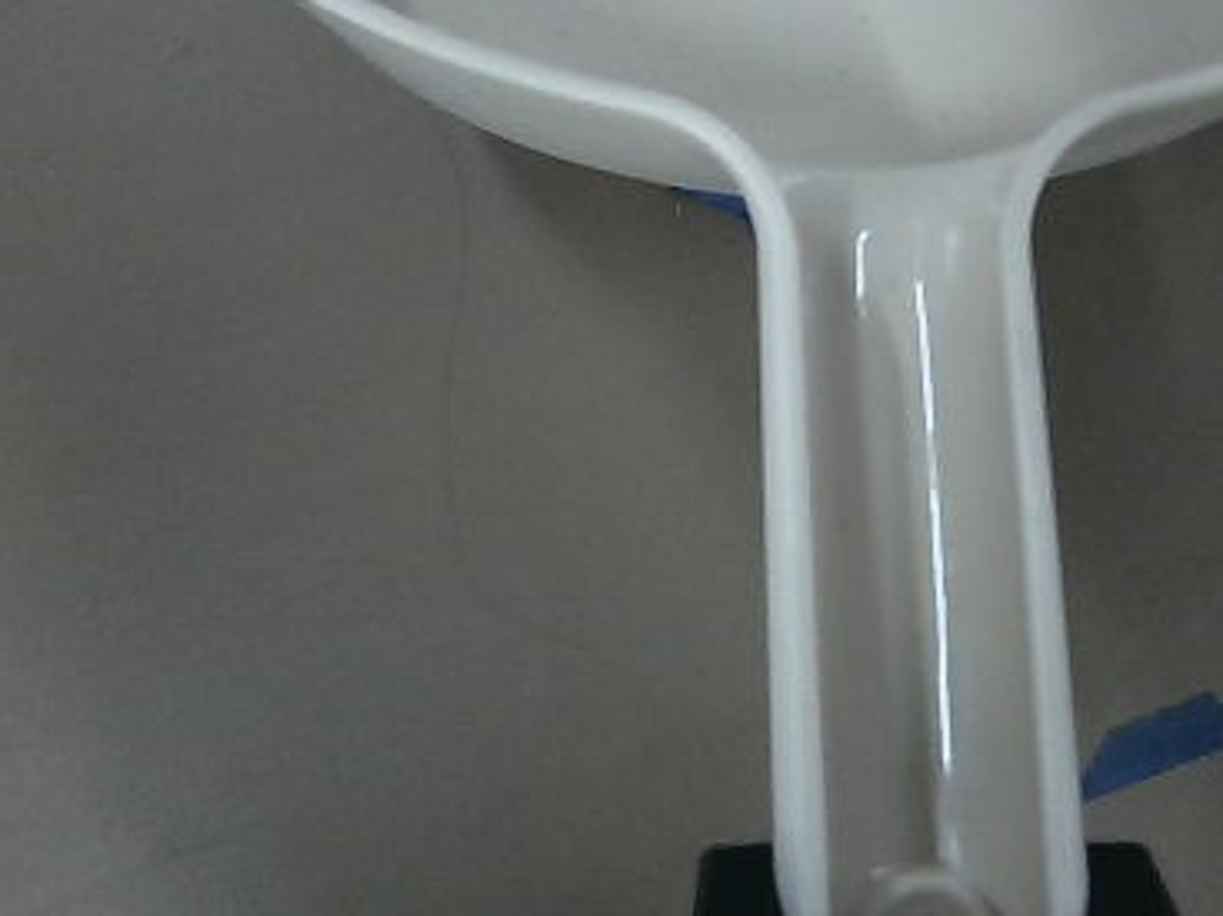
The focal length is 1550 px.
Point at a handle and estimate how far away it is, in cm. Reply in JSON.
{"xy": [924, 741], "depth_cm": 16.0}
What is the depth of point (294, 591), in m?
0.270
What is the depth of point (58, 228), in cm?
27.5
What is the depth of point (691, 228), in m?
0.278
